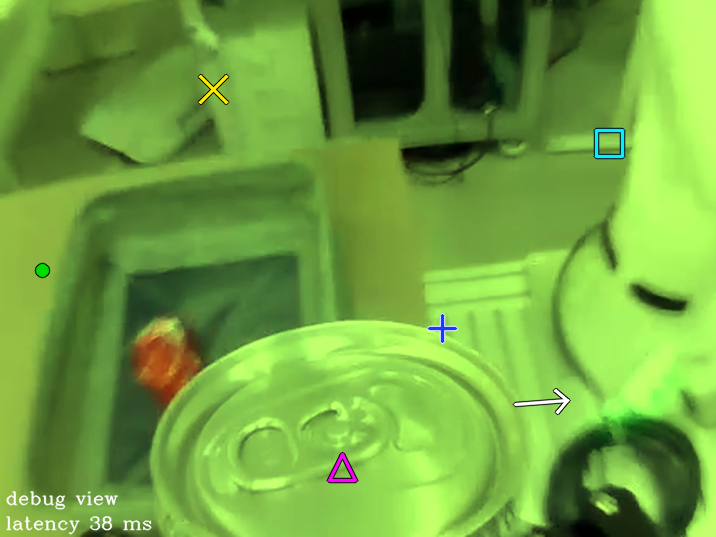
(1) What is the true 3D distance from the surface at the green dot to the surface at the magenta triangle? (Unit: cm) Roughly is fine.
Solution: 57 cm
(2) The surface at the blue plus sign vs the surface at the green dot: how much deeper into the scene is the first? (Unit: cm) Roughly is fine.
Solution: 10 cm
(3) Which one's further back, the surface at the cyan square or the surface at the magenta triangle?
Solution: the surface at the cyan square
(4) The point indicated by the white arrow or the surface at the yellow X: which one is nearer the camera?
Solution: the point indicated by the white arrow
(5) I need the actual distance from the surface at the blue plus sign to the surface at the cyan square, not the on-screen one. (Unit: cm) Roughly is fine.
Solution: 144 cm
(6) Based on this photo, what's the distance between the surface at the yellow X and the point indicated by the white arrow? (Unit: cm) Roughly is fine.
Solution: 138 cm
